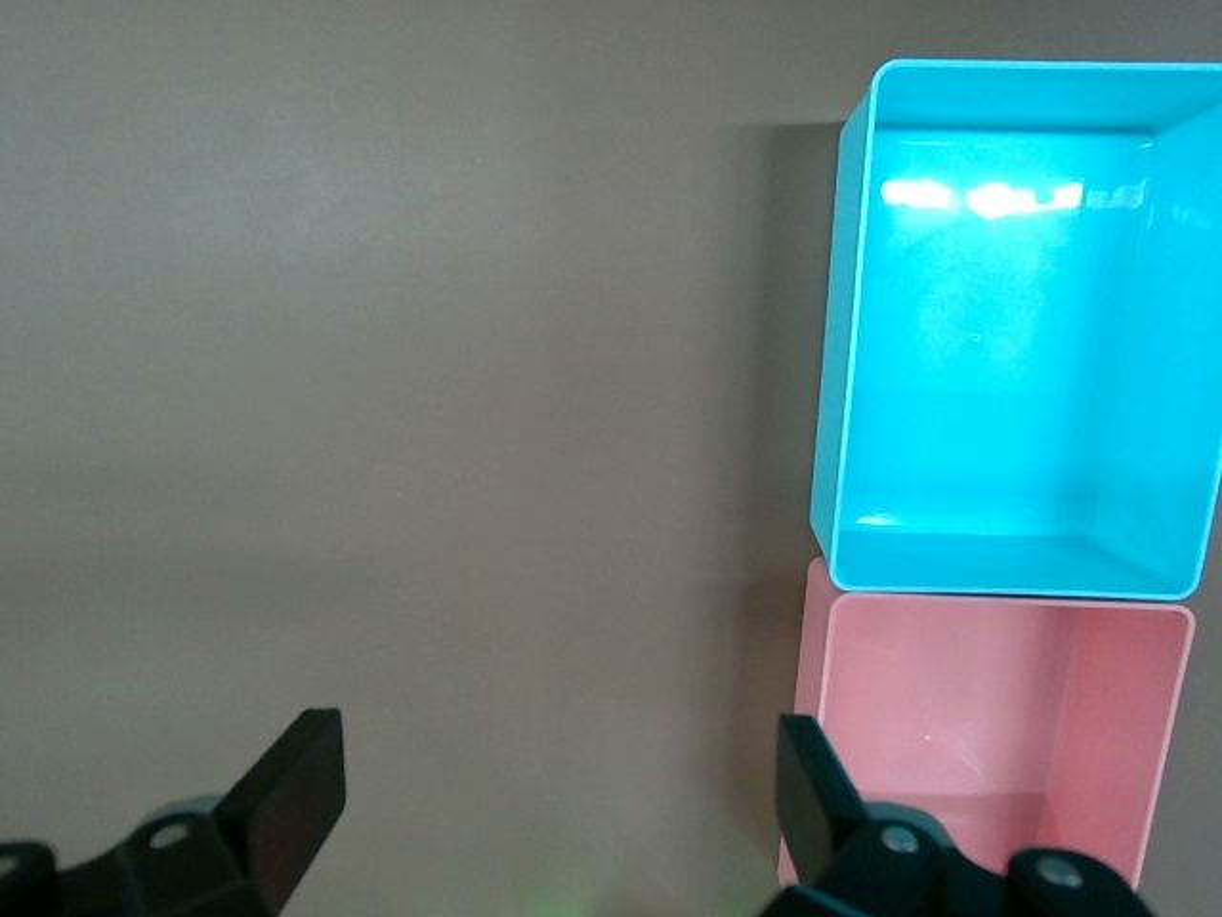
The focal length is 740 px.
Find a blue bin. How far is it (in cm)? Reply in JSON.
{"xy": [1020, 402], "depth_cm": 55.9}
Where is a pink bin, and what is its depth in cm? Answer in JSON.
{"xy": [1016, 717], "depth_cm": 61.3}
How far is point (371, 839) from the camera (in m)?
0.657
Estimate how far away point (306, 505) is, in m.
0.591
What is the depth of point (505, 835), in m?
0.653
